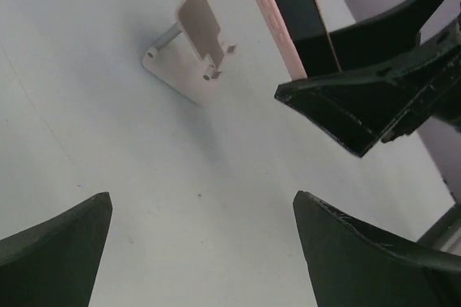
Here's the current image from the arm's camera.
Relative to the end effector, the white folding stand at 188,65 falls on the left.
The forward offset of the white folding stand at 188,65 from the gripper's fingertips along the gripper's pointing direction is 32.2 cm.
